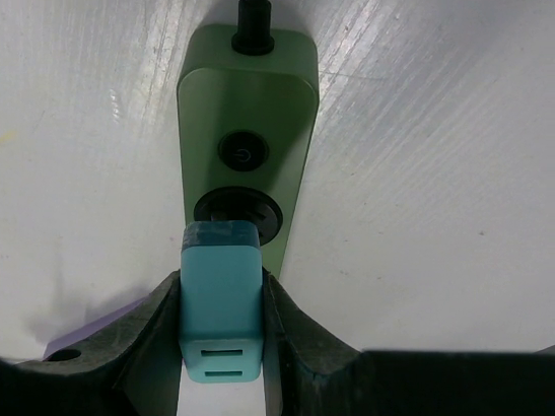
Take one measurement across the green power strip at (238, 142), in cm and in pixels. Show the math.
Actual size ≈ 4.5 cm
Endpoints: (180, 129), (306, 158)
Apparent size = √((306 - 180)² + (158 - 129)²) = 129 px
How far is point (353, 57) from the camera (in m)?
0.14
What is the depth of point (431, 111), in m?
0.15
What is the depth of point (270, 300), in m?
0.12
